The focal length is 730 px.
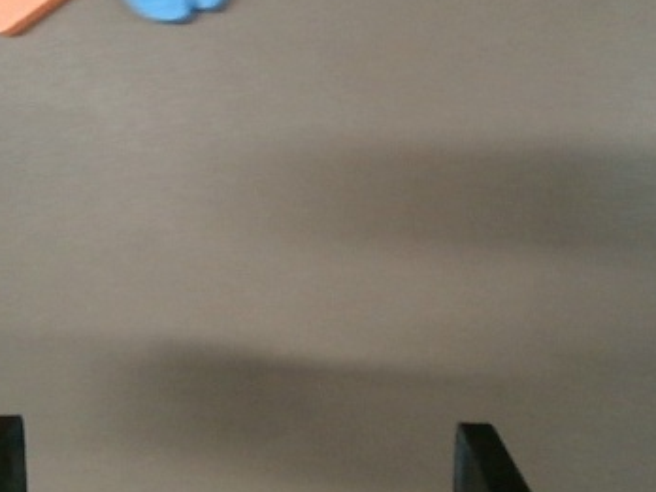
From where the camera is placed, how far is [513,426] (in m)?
0.22

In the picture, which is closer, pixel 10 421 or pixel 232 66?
pixel 10 421

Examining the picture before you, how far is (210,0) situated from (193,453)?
0.13 meters

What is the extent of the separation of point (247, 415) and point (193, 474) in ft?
0.08

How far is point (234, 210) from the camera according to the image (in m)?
0.21

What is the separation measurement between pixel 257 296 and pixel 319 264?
20 millimetres

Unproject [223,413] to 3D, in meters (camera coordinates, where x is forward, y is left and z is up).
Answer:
(0.220, 0.031, -0.049)

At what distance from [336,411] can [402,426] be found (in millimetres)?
19

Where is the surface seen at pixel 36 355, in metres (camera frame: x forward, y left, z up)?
(0.219, 0.088, -0.033)

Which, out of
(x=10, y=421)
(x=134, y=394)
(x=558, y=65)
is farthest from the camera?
(x=134, y=394)

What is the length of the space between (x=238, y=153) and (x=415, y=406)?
8.9 cm

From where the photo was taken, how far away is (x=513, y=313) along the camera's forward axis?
21.1 centimetres

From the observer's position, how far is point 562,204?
8.08 inches

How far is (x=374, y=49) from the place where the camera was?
200mm

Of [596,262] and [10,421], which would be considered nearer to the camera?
[10,421]

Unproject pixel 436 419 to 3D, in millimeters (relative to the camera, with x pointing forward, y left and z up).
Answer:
(217, -31, -49)

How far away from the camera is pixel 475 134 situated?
203mm

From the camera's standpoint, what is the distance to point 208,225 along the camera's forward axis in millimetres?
210

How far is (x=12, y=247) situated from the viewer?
0.700 ft

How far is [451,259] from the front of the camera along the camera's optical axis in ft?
0.69

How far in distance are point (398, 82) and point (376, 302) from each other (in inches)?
2.46

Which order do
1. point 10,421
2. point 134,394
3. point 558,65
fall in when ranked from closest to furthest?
point 10,421 < point 558,65 < point 134,394

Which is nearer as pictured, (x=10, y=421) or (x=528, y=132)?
(x=10, y=421)
